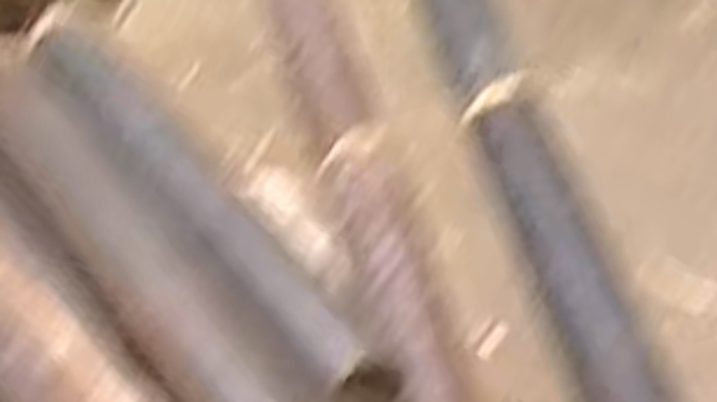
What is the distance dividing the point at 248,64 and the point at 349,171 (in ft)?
0.916

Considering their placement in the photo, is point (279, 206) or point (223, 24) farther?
point (223, 24)

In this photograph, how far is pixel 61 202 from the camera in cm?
105.6

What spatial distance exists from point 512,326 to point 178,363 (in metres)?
0.341

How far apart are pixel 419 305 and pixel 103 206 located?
24.8 cm

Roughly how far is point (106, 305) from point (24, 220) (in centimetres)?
11.4

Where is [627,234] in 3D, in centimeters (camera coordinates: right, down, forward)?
(23.2, 2.9, 119.5)

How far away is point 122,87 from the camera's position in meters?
1.158

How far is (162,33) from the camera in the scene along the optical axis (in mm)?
1458

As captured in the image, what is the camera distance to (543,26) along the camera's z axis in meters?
1.404

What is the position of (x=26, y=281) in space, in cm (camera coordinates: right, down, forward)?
(-23.0, 5.6, 96.9)

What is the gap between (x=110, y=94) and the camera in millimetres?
1140

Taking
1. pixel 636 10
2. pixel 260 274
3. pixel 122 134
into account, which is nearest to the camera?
pixel 260 274

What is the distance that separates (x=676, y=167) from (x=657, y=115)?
71 mm

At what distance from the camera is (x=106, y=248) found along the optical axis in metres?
1.009

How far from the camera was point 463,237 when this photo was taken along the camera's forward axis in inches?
47.88

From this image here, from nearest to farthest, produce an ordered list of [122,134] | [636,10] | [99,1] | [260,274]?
[260,274], [122,134], [99,1], [636,10]

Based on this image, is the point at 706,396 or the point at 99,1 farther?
the point at 99,1

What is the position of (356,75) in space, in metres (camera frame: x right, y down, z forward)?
(-0.002, -0.117, 1.301)

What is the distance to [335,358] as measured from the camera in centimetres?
91.5

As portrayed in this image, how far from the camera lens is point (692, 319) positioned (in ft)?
3.661

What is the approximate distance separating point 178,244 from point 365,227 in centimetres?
17.7

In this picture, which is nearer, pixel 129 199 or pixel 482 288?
pixel 129 199
